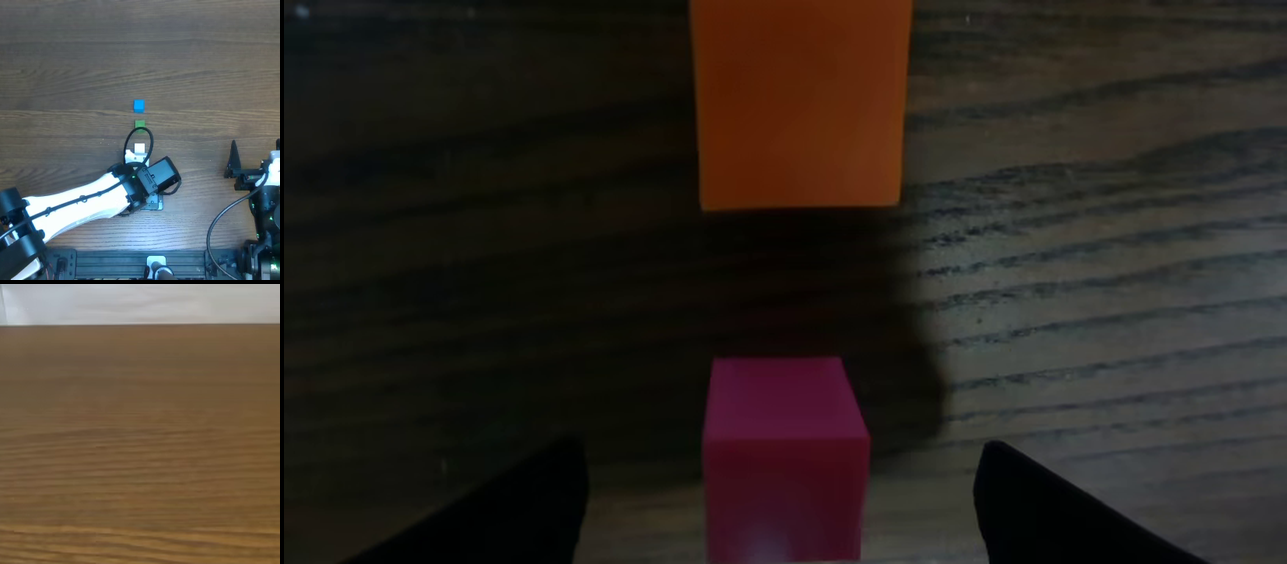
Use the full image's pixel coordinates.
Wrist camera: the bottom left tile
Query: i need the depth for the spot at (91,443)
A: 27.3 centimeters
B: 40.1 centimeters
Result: B: 40.1 centimeters
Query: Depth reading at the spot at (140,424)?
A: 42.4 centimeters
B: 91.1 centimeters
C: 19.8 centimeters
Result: A: 42.4 centimeters
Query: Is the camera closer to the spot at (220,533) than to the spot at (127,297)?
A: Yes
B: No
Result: A: Yes
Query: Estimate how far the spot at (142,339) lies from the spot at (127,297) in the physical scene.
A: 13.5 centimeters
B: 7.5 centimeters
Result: B: 7.5 centimeters
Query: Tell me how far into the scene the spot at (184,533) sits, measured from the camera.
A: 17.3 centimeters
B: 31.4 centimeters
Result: B: 31.4 centimeters
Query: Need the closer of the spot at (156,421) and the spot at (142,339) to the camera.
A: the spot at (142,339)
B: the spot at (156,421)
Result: B: the spot at (156,421)
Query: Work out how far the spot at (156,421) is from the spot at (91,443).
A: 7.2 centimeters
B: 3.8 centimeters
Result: A: 7.2 centimeters
